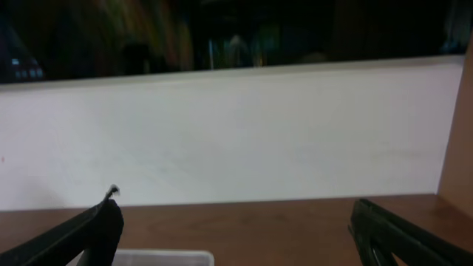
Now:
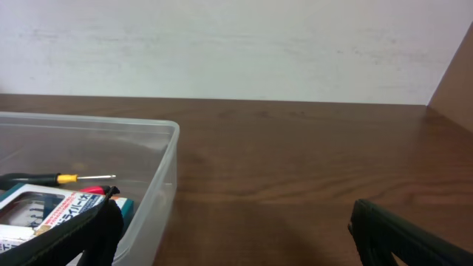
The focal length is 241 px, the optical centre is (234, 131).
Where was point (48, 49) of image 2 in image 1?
[103, 172]
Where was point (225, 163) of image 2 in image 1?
out of view
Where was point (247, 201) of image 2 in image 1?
out of view
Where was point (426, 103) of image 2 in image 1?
[435, 192]
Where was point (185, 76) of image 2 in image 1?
[210, 185]
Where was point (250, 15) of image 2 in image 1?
[261, 135]
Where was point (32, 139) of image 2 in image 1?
out of view
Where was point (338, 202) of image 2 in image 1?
out of view
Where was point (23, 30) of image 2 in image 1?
[87, 161]
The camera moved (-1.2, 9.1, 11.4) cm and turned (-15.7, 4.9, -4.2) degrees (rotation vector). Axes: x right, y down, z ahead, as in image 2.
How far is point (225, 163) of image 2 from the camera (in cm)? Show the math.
Same point in image 1: out of view, so can't triangulate
Estimated depth: about 39.5 cm
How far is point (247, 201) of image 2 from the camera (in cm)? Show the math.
Same point in image 1: out of view, so can't triangulate
Estimated depth: about 32.7 cm
